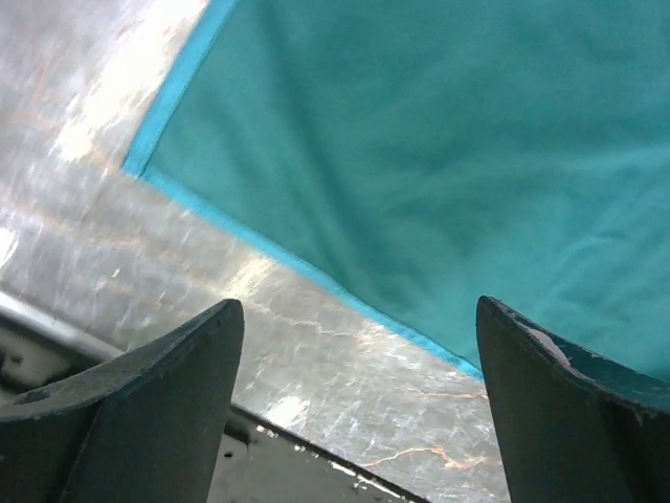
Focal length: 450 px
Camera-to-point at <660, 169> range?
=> Around 10.1 inches
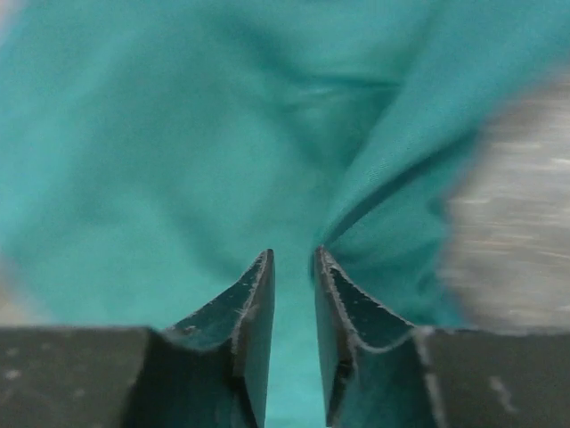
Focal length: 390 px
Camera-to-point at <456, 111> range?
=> Around 6.7 inches
